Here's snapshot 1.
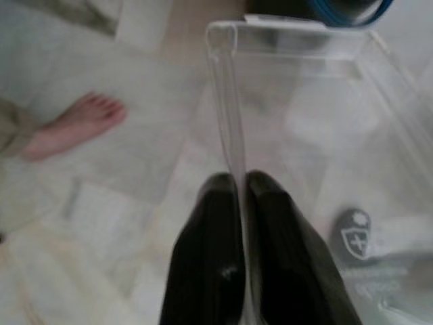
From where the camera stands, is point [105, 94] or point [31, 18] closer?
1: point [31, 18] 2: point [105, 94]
2

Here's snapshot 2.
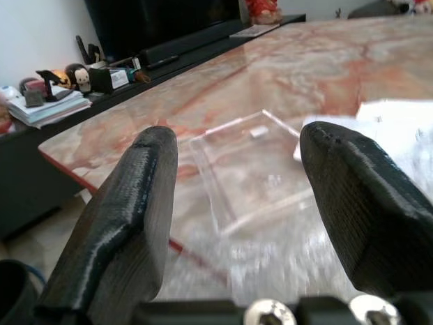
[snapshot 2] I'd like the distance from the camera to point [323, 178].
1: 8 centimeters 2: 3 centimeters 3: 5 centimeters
1

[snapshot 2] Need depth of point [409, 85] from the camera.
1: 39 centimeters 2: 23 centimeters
1

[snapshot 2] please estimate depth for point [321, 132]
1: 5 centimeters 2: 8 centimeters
2

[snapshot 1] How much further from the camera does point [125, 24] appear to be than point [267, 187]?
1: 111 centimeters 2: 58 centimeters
2

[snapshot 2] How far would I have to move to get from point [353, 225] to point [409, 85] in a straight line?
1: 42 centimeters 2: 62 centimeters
1

